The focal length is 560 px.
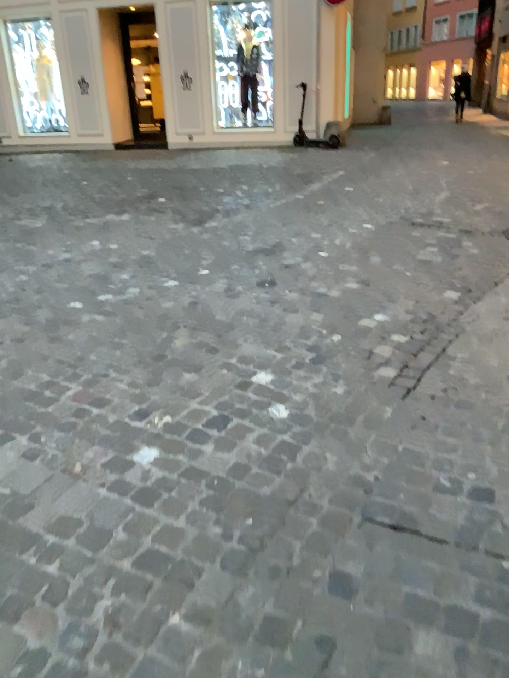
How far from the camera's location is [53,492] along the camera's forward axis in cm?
190

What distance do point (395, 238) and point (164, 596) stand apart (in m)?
3.84

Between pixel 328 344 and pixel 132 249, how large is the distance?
8.04ft

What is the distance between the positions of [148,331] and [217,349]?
1.56ft

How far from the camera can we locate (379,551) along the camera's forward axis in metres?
1.63

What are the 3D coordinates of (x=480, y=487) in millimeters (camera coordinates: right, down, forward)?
(744, 512, 1852)

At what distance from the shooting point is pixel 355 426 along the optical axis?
7.40 feet

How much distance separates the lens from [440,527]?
1.70 meters

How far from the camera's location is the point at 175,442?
2.15m

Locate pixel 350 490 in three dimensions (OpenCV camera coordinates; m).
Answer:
(0.32, 0.53, 1.89)

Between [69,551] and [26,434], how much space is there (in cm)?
71

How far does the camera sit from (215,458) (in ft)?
6.77

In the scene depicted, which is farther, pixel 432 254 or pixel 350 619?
pixel 432 254

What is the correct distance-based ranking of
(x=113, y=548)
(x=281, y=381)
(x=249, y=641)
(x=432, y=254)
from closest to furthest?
(x=249, y=641), (x=113, y=548), (x=281, y=381), (x=432, y=254)

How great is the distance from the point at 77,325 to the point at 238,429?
1476 mm

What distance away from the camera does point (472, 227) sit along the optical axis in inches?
196

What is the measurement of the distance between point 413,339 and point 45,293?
2.47 meters

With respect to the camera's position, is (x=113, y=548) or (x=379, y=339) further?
(x=379, y=339)

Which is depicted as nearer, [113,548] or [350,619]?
[350,619]

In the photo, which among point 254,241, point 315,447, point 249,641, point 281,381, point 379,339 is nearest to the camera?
point 249,641

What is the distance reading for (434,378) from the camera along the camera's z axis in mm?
2570

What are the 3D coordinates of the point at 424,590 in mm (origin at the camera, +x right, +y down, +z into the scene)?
(452, 686, 1491)

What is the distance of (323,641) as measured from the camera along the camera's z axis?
4.51 feet
